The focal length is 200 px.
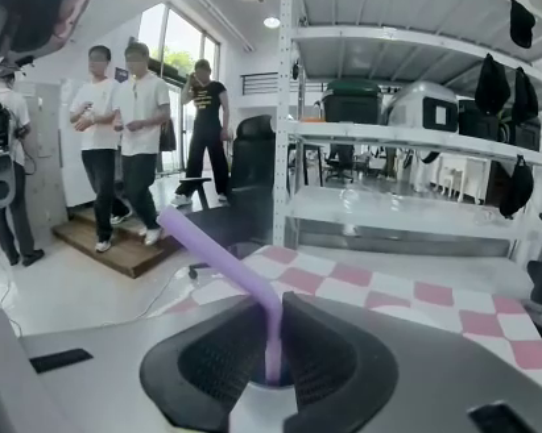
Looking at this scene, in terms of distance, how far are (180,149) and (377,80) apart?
182.10 inches

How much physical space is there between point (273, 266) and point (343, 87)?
85.4 centimetres

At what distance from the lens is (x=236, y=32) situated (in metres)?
4.017

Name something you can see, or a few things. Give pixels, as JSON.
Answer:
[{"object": "bent purple straw", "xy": [234, 267]}]

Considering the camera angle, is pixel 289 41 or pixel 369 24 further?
pixel 369 24

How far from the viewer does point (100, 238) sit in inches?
62.43

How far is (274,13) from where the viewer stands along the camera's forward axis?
11.870ft

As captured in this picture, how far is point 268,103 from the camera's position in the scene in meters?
5.254

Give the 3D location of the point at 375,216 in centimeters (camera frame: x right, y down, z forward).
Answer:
(45.2, 0.7, 80.4)

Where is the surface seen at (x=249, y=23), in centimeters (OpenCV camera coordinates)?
(-67.1, -529.5, 401.8)

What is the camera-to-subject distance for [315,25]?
1.015 metres

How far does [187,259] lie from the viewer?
5.474 feet

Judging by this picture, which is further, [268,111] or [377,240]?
[268,111]

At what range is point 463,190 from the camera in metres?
2.426

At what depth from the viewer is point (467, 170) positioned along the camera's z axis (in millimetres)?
2337

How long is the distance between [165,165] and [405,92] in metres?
4.675

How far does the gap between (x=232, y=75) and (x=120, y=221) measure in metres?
5.318

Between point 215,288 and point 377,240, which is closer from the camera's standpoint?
point 215,288
